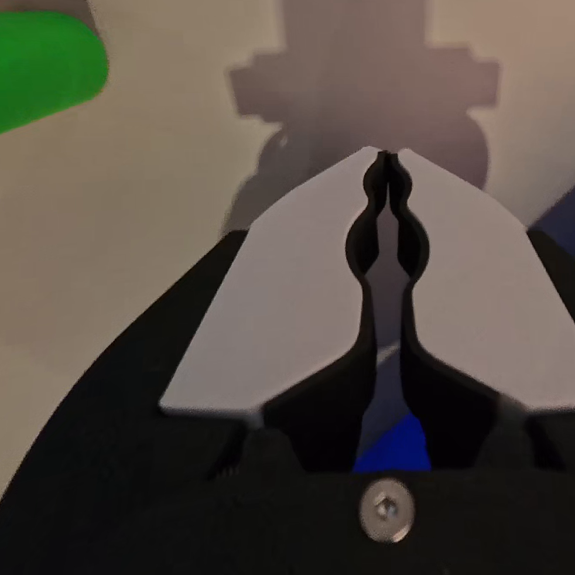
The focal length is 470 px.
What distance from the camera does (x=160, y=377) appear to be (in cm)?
7.9

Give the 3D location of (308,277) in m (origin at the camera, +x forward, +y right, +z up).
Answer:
(0.088, 0.005, 0.003)

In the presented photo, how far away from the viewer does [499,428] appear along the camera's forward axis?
0.212ft

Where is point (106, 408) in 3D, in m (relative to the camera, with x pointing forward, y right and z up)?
(0.076, -0.022, -0.014)

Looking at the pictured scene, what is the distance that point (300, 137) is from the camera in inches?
6.62

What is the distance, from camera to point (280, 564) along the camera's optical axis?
0.055m

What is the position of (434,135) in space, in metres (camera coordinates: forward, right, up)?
(0.160, 0.054, 0.057)

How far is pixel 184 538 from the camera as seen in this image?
0.192ft

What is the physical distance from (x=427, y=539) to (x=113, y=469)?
39mm

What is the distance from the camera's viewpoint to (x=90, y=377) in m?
0.081

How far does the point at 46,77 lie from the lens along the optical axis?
13.6 centimetres

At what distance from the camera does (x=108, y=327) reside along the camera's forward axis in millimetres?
227

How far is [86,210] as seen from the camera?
0.197 meters
